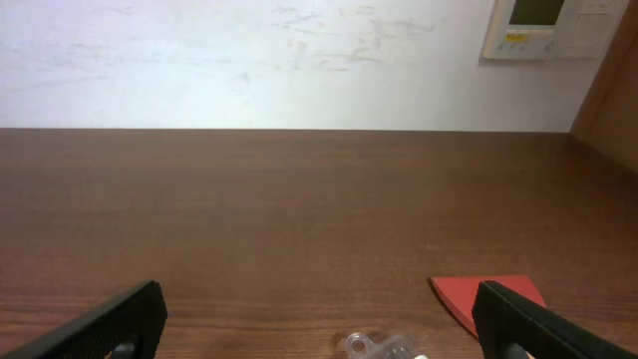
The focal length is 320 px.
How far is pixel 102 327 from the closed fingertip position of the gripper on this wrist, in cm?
5.3

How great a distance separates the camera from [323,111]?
611 mm

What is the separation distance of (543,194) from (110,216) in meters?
0.579

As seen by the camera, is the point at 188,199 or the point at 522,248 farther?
the point at 188,199

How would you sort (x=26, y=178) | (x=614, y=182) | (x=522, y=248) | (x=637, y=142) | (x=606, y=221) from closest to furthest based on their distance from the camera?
(x=522, y=248)
(x=606, y=221)
(x=26, y=178)
(x=614, y=182)
(x=637, y=142)

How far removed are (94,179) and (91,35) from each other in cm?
25.3

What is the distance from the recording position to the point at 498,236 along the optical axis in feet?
1.243

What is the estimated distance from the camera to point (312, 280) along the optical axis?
31.6 cm

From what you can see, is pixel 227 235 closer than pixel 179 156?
Yes

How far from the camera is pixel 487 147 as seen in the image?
1.927 ft

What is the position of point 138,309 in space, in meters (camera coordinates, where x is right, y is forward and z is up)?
(-0.046, 0.083, -0.034)

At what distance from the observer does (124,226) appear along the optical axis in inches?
14.74

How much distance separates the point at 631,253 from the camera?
0.360 meters

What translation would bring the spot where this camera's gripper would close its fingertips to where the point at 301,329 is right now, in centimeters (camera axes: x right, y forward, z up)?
(-1.2, 17.7, -9.2)

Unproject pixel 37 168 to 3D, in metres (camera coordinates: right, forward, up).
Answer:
(-0.419, 0.481, 0.016)

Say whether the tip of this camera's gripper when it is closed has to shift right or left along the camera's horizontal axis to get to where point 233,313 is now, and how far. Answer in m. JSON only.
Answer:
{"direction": "left", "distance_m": 0.072}

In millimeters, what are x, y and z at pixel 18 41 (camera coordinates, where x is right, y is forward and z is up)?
(-486, 525, 224)

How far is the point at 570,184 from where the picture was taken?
1.586 feet

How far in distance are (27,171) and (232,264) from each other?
0.382 m

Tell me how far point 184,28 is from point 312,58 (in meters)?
0.215

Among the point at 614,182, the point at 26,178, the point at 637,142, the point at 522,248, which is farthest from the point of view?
the point at 637,142

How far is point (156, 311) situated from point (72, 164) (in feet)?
1.717

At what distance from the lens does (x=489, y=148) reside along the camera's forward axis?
1.915 feet

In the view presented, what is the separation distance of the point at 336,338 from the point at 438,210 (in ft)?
0.747

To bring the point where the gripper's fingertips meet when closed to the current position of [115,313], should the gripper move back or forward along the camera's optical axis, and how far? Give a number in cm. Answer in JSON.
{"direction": "back", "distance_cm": 2.1}

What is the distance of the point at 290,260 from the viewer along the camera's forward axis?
338mm

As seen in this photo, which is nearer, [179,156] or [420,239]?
[420,239]
